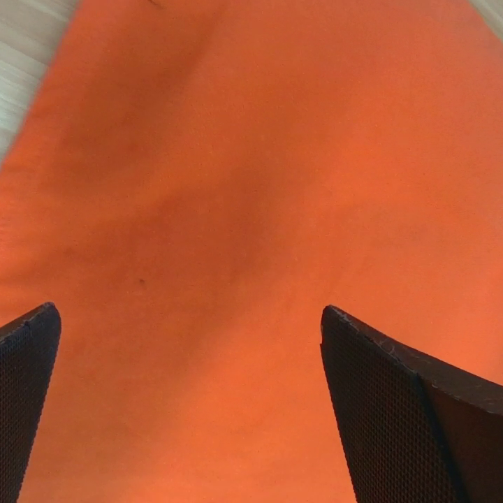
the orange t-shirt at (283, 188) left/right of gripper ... right
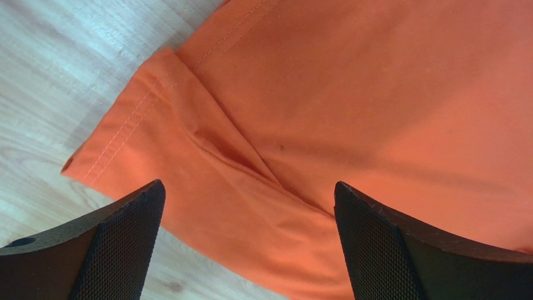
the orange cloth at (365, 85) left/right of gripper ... right
